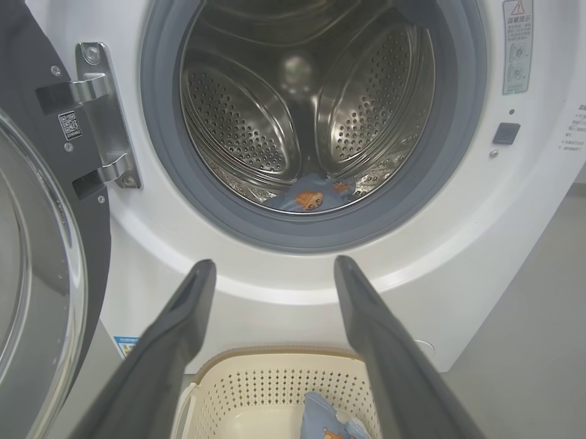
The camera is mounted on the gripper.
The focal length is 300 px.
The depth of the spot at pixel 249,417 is 498 mm.
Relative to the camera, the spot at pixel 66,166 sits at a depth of 234 mm.
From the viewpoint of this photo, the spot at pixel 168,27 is 244 mm away.
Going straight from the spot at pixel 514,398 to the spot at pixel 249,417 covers 476 mm.
